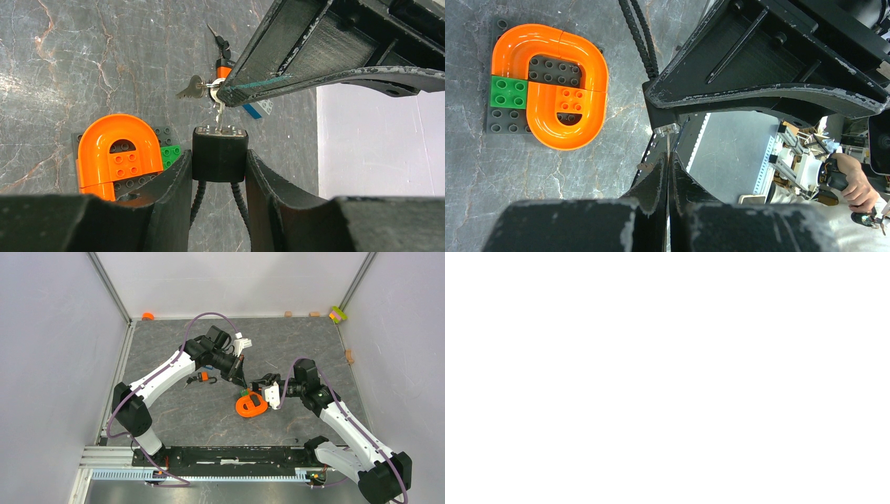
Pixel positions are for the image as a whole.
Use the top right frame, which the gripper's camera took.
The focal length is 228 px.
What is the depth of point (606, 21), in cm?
32.9
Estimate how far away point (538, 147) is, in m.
0.290
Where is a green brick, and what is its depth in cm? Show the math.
Position in the image: (508, 91)
Edge pixels: (507, 107), (509, 78)
Span in the image = sqrt((509 - 507)^2 + (107 - 78)^2) = 29 px
Real span: about 3.1 cm
Depth = focal length * real span / span in the image = 228 * 3.1 / 29 = 24.4 cm
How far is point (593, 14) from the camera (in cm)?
31.6
